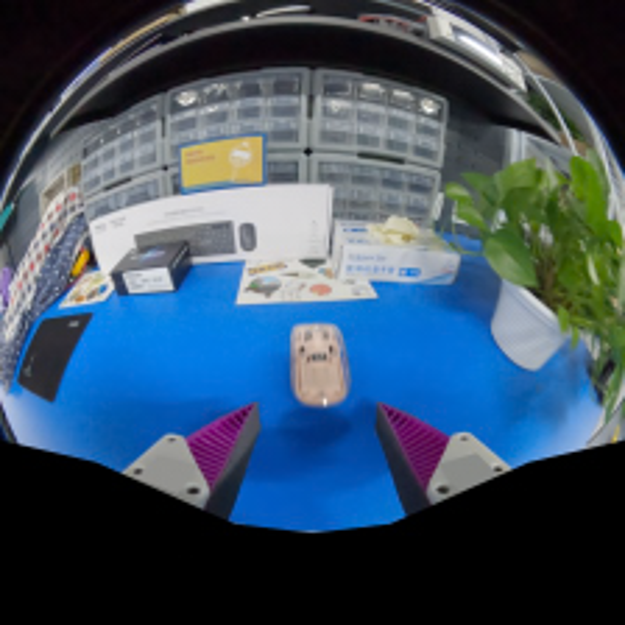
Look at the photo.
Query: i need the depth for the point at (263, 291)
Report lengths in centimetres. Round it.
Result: approximately 37 centimetres
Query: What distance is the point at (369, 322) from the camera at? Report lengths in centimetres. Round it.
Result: approximately 32 centimetres
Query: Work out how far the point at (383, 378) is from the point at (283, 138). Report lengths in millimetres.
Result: approximately 425 millimetres
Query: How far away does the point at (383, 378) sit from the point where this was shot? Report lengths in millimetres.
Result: approximately 251 millimetres
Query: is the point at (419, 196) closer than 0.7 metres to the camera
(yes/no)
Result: yes
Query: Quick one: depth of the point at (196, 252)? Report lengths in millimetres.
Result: approximately 419 millimetres
